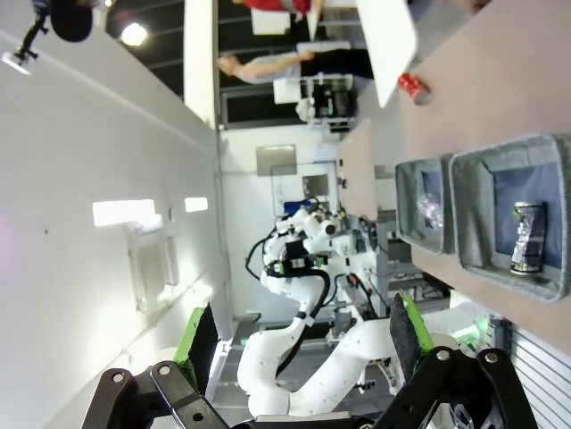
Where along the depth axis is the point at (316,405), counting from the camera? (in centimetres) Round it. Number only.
76

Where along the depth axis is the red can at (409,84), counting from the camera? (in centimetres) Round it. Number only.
81

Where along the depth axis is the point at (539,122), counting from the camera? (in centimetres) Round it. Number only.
39

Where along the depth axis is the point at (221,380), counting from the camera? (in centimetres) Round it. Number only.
422

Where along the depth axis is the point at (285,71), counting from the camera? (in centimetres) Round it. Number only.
302

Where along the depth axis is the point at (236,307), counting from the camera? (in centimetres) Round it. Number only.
589

